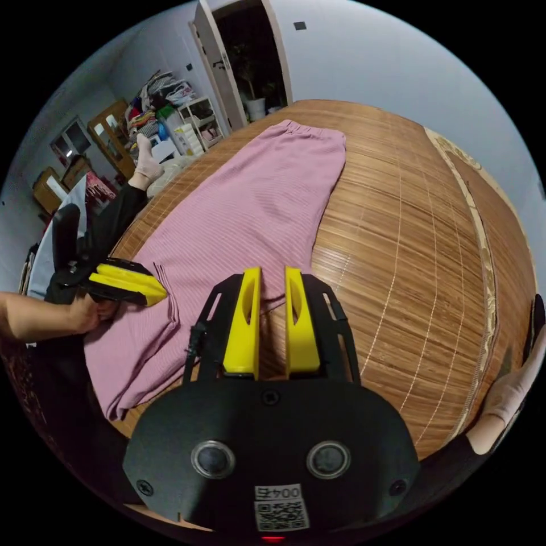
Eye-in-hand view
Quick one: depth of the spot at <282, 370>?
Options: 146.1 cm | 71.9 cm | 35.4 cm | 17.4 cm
17.4 cm

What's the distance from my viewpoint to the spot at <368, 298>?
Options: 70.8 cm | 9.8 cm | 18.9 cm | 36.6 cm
18.9 cm

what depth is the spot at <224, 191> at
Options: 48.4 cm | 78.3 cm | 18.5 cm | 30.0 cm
30.0 cm

